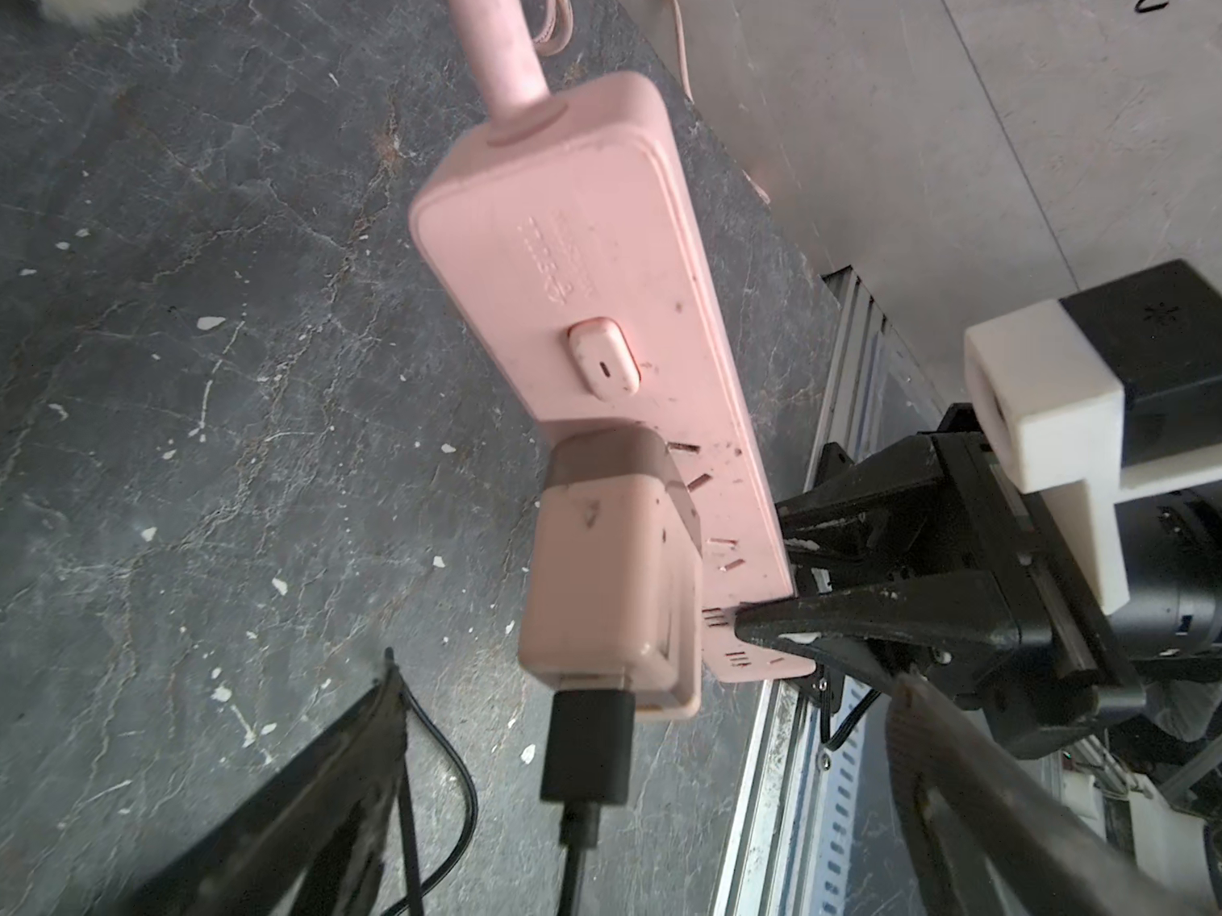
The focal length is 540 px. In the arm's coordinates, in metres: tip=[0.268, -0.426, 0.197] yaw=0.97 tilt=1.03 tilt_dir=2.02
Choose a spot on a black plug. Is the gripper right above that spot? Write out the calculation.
Black plug: pixel (586, 744)
Spot straight below the gripper: (646, 716)
Gap right in the image ≈ -0.014 m
Gap up in the image ≈ -0.003 m
Image right, in the arm's axes = (cos(yaw), sin(yaw)) = (cos(0.97), sin(0.97)) = (0.565, 0.825)
Image up, in the arm's axes = (-sin(yaw), cos(yaw)) = (-0.825, 0.565)
Move = gap right × image right + gap up × image up = -0.014 × (0.565, 0.825) + (-0.003) × (-0.825, 0.565) = (-0.005, -0.013) m
Goal = tip + move = (0.268, -0.426) + (-0.005, -0.013) = (0.263, -0.439) m
Distance to move = √((-0.005)² + (-0.013)²) = 0.014 m
Lined up (within 0.02 m)? 0.014 < 0.02, so yes
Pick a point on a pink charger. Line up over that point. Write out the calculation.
Pink charger: pixel (602, 587)
Spot straight below the gripper: (646, 716)
Gap right in the image ≈ -0.014 m
Gap up in the image ≈ 0.018 m
Image right, in the arm's axes = (cos(yaw), sin(yaw)) = (cos(0.97), sin(0.97)) = (0.565, 0.825)
Image up, in the arm's axes = (-sin(yaw), cos(yaw)) = (-0.825, 0.565)
Move = gap right × image right + gap up × image up = -0.014 × (0.565, 0.825) + 0.018 × (-0.825, 0.565) = (-0.023, -0.001) m
Goal = tip + move = (0.268, -0.426) + (-0.023, -0.001) = (0.245, -0.427) m
Distance to move = √((-0.023)² + (-0.001)²) = 0.023 m
Lined up before moving (within 0.02 m)? 0.023 ≥ 0.02, so no
